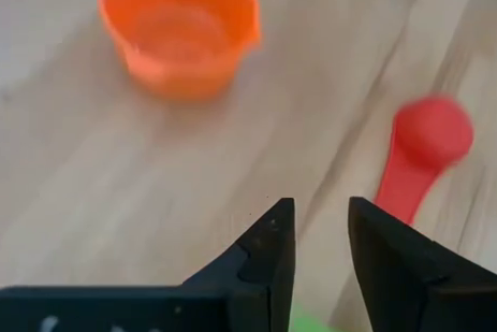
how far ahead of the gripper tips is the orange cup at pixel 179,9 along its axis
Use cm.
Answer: Roughly 15.2 cm ahead of the tips.
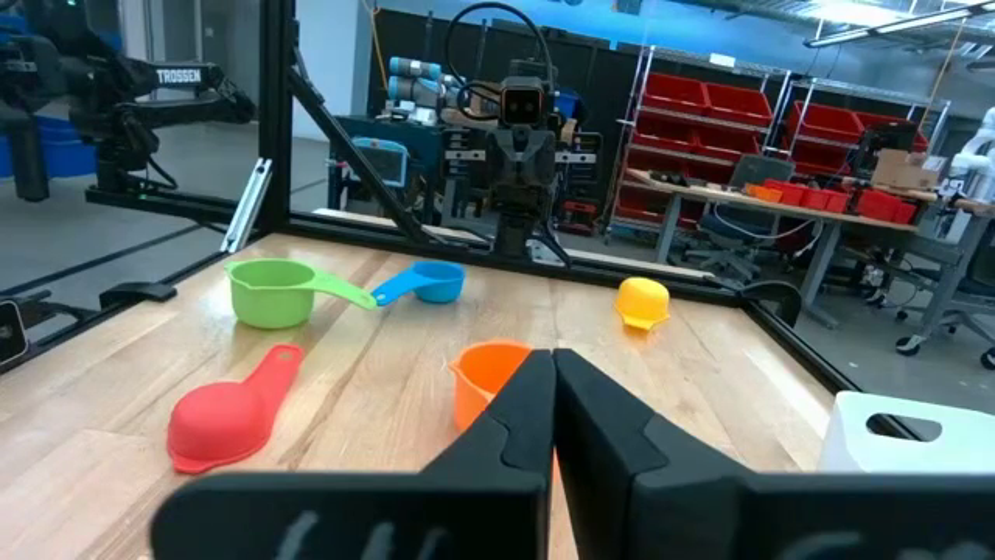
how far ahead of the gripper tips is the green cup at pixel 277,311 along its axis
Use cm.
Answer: Roughly 33.0 cm ahead of the tips.
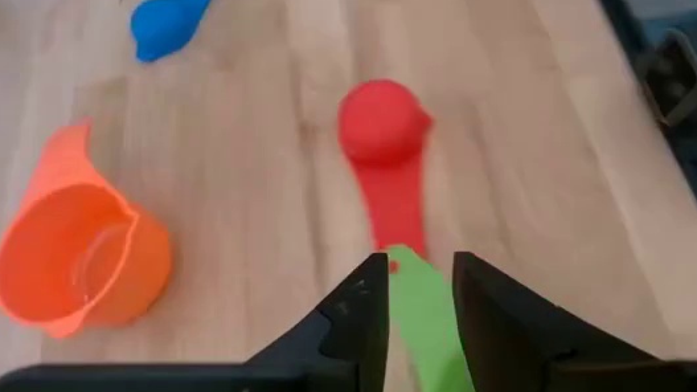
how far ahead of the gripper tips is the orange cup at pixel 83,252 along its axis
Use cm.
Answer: Roughly 15.6 cm ahead of the tips.
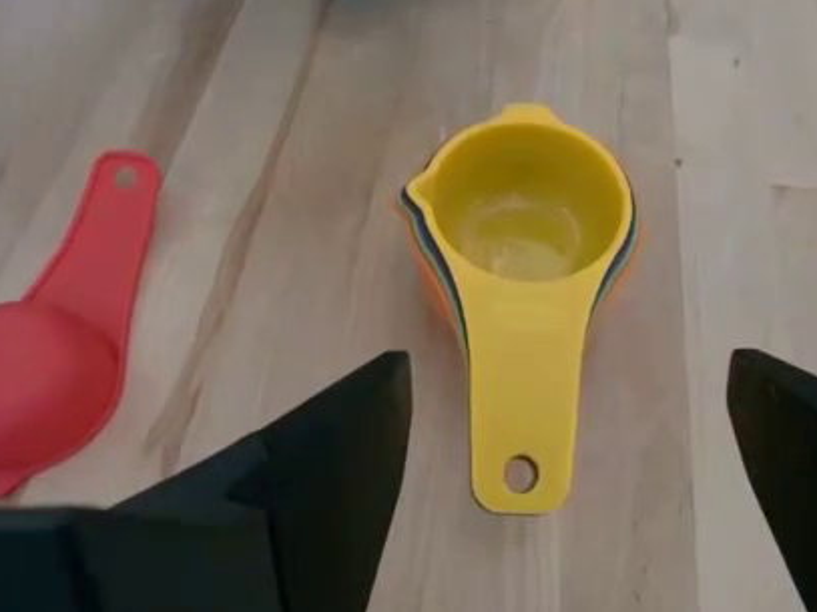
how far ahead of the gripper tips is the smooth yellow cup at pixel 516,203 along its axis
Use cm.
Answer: Roughly 15.3 cm ahead of the tips.
